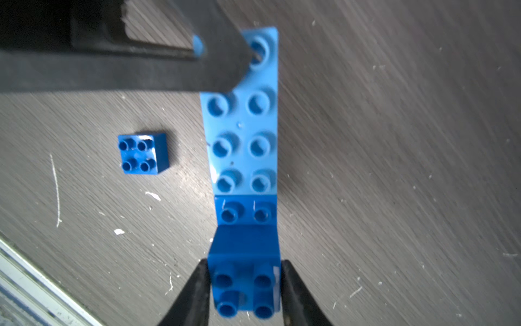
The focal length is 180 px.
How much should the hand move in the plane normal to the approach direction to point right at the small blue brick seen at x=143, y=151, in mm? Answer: left 89, up 31
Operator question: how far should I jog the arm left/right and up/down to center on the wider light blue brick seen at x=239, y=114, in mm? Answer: left 6, up 72
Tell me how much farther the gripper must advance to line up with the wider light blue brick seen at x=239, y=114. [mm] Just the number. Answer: 11
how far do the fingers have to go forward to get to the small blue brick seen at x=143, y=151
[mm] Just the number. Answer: 72
